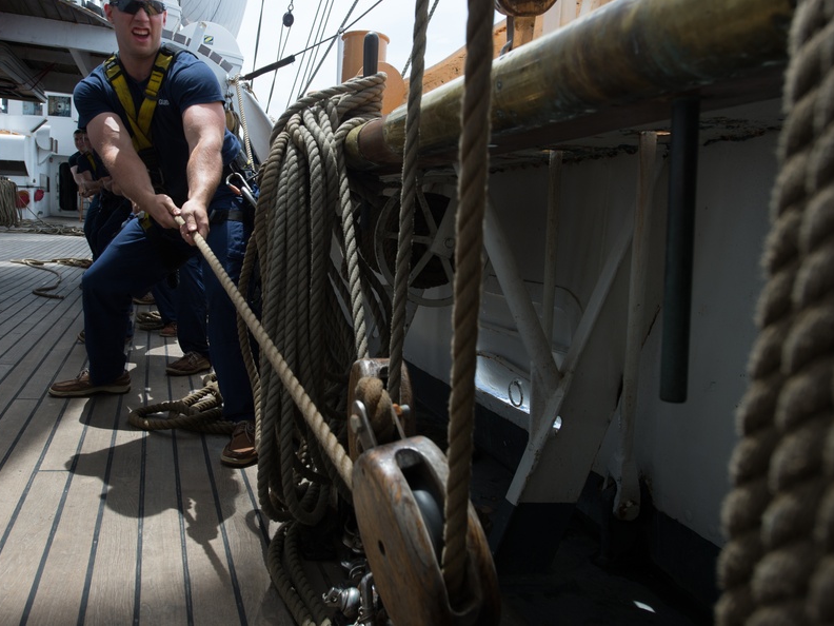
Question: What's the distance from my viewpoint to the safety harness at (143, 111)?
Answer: About 2.82 metres.

